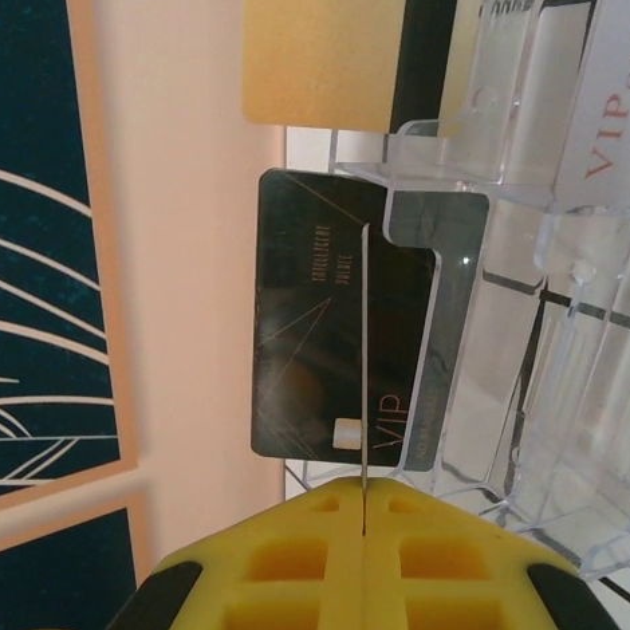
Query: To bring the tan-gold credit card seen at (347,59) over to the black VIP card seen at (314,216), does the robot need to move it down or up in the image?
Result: down
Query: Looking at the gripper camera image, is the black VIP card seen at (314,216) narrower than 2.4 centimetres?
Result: no
